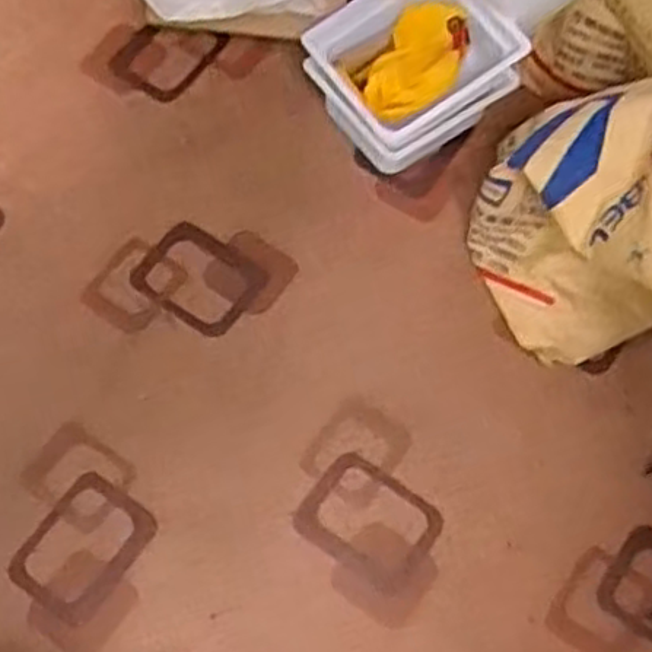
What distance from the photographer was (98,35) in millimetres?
1610

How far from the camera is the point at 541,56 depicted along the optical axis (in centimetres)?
148.7

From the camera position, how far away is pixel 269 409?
1303 mm

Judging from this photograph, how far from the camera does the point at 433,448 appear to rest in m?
1.28

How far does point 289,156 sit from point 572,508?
2.270ft

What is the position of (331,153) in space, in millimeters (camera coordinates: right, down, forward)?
(8, -266, 1473)

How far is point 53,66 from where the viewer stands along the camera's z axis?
1.59m

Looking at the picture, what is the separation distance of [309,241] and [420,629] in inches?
24.13

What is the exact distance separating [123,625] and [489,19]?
1.01 meters

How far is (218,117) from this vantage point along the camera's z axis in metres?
1.50

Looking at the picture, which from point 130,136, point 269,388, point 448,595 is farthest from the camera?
point 130,136

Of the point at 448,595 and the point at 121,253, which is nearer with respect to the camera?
the point at 448,595

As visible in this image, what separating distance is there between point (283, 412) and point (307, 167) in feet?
1.35

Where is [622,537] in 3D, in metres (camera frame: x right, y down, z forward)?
(0.409, 0.293, 1.247)

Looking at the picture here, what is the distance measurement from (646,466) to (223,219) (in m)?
0.73

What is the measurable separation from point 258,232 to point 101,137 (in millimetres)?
324

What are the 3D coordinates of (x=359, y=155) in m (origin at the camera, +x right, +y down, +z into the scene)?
(0.051, -0.261, 1.460)

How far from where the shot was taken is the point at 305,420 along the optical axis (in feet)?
4.24

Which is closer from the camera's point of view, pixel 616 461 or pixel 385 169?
pixel 616 461

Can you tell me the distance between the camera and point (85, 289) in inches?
54.31

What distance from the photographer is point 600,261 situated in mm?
1363

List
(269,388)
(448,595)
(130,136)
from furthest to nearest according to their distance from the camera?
(130,136) > (269,388) > (448,595)

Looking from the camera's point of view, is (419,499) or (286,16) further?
(286,16)
